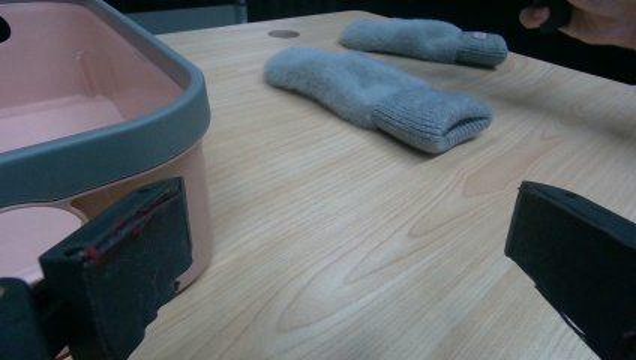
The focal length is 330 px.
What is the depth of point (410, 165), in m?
0.241
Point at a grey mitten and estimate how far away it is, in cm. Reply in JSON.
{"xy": [374, 95], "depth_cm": 27.6}
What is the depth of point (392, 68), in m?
0.309
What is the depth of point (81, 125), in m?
0.261
